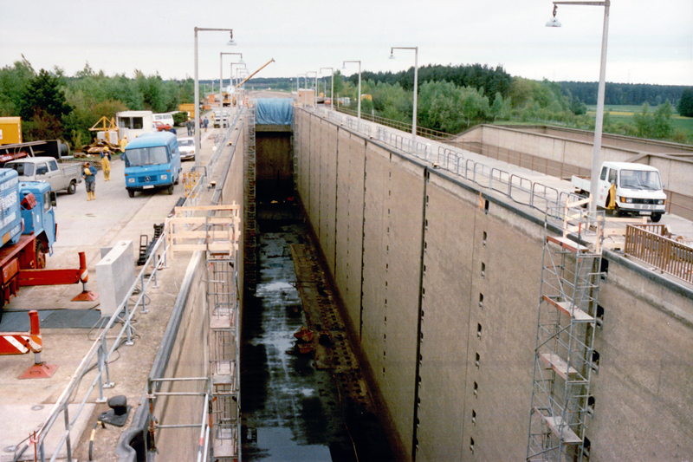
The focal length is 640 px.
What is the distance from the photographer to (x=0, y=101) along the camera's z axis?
65.2m

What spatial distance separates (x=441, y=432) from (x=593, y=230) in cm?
815

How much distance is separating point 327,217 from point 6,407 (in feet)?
109

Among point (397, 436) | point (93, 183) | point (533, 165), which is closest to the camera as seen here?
point (397, 436)

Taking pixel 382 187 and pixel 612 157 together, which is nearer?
pixel 382 187

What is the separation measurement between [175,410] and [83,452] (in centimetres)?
201

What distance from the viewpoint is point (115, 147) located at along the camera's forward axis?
56.5 meters

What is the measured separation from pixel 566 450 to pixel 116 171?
3830 cm

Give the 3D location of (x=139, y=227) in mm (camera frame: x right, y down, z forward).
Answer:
(-8055, -135, 24797)

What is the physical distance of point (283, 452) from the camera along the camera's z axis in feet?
72.3

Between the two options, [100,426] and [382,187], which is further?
[382,187]

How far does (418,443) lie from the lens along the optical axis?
1986 centimetres

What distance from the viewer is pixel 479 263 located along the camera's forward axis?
50.3 ft

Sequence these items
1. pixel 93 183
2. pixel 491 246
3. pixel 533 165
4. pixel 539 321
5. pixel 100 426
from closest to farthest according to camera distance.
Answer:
pixel 100 426, pixel 539 321, pixel 491 246, pixel 93 183, pixel 533 165

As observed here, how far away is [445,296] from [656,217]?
5.96 meters

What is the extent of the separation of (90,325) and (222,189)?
11.3 meters

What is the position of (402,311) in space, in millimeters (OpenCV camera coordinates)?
(1953, 2816, 22234)

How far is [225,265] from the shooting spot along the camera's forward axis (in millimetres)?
19609

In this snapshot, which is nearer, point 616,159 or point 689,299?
point 689,299

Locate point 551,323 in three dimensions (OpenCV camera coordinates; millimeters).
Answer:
(3772, 1707, 11711)

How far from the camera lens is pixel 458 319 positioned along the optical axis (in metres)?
16.6

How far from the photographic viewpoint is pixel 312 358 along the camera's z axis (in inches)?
1143

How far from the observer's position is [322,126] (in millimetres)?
46781
